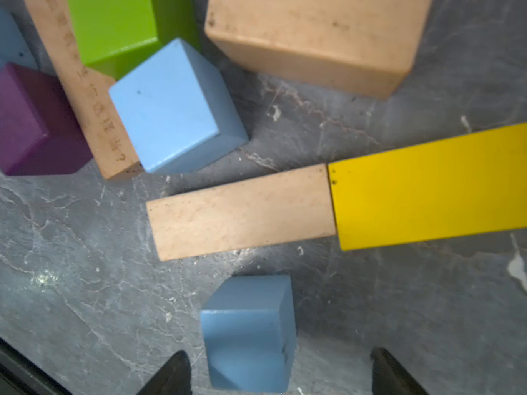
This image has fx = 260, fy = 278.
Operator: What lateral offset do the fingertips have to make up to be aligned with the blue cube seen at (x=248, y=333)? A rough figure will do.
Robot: Left by 1 cm.
